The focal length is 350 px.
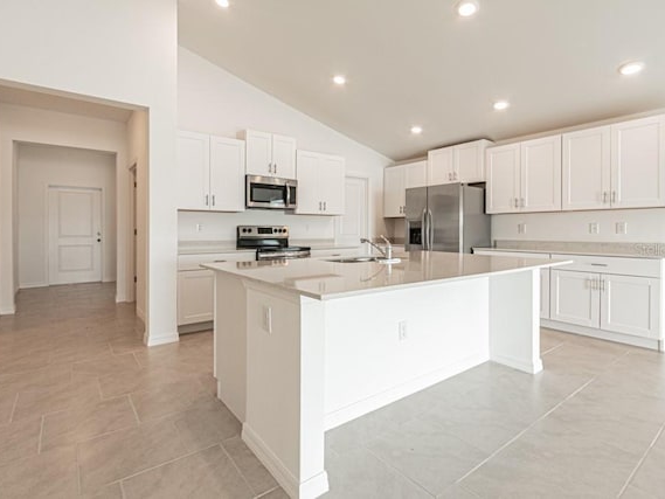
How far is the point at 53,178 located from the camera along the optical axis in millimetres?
6254

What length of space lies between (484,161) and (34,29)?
468 centimetres

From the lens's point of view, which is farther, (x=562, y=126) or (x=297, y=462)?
(x=562, y=126)

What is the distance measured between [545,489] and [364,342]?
102cm

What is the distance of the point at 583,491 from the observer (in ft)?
4.79

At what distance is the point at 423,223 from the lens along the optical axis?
15.7 feet

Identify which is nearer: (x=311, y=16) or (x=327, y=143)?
(x=311, y=16)

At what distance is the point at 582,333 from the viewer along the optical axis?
12.1ft

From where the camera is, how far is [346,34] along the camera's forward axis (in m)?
3.33

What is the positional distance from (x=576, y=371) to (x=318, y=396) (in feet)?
7.71

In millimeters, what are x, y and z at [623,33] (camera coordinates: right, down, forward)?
(2166, -1609, 2656)

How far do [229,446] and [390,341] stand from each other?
3.52 ft

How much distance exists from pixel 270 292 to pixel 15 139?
5.15 m

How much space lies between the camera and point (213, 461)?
1.64 m

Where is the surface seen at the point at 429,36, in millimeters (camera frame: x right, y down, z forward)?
(848, -1863, 3112)

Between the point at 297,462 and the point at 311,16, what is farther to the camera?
the point at 311,16

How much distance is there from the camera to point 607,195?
11.8ft

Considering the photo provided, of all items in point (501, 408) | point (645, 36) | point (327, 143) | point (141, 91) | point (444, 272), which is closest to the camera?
point (444, 272)

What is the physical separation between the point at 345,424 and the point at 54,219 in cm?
693

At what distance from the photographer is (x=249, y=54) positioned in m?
4.05

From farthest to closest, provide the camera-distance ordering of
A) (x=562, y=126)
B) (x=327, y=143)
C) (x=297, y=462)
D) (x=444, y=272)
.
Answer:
(x=327, y=143) > (x=562, y=126) > (x=444, y=272) > (x=297, y=462)

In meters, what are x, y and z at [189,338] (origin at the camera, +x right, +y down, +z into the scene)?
(-1.44, 0.90, 3.55)

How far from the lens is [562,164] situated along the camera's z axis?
3882mm
